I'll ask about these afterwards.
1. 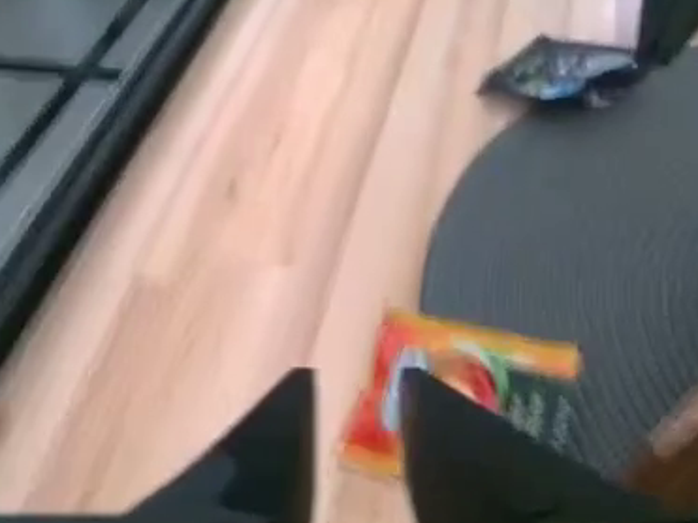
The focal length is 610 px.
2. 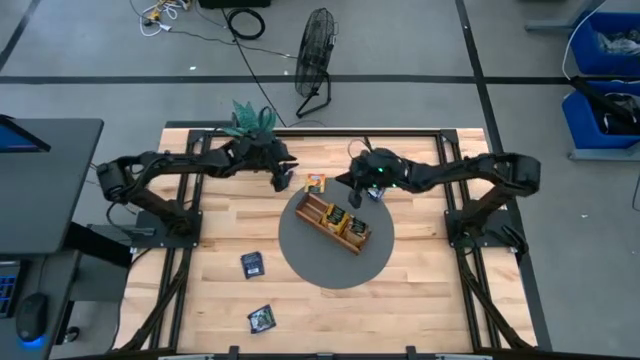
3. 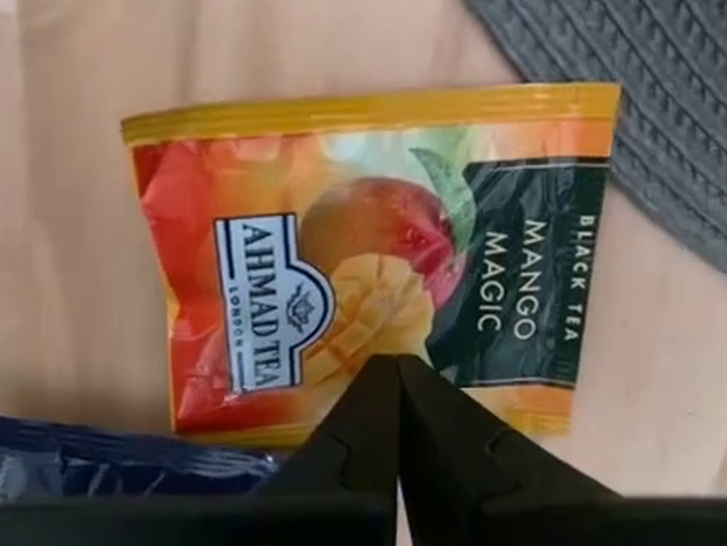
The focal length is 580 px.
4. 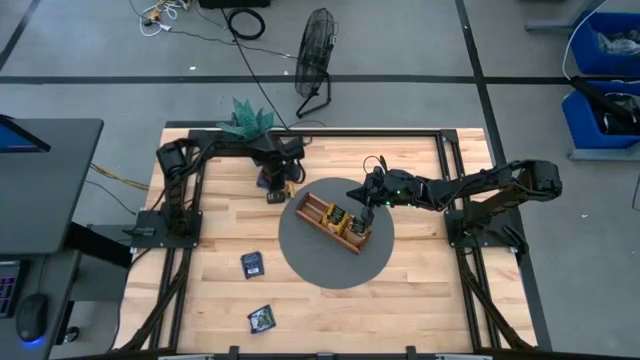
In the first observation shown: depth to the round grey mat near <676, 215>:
28.4cm.
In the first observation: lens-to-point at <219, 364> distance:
25.2cm.
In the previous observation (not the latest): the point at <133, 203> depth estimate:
7.2cm.
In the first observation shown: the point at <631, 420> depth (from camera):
22.7cm.
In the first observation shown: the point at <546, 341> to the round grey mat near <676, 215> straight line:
9.2cm.
